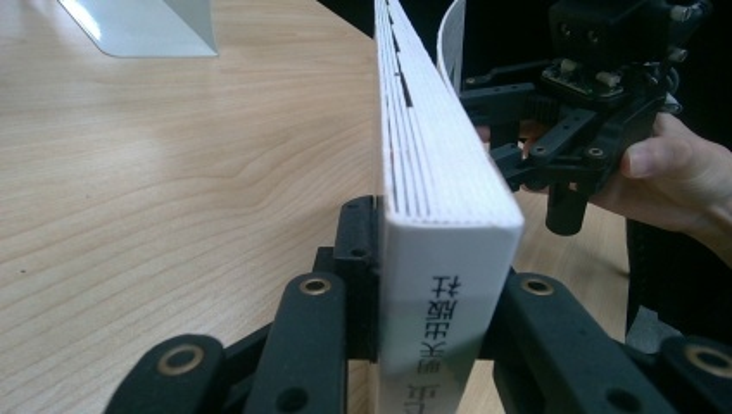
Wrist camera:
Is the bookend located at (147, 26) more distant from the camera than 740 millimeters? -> no
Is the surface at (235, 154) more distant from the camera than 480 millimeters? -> no
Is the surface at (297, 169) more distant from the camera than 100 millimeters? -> yes
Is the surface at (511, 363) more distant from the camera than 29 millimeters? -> yes
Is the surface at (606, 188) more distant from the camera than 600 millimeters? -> no
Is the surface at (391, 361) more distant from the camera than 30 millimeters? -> yes
